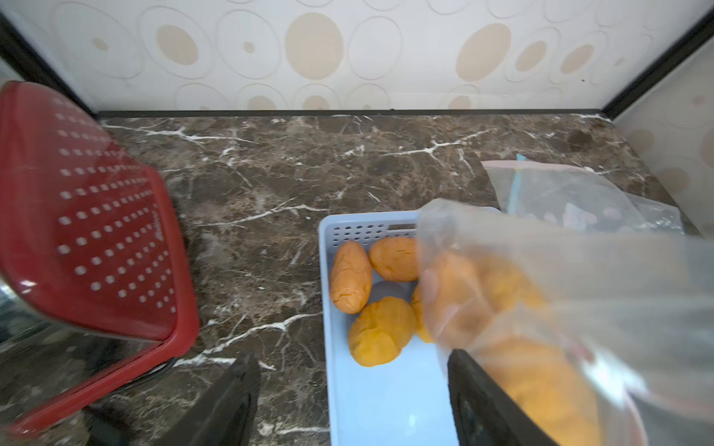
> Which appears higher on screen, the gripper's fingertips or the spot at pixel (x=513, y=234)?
the spot at pixel (x=513, y=234)
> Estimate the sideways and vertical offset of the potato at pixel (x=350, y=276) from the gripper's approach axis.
left by 4 millimeters, down by 107 millimeters
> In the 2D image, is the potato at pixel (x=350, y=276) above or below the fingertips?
above
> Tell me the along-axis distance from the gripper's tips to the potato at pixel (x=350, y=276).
roughly 184 millimeters
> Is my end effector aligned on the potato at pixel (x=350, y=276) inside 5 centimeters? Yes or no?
no
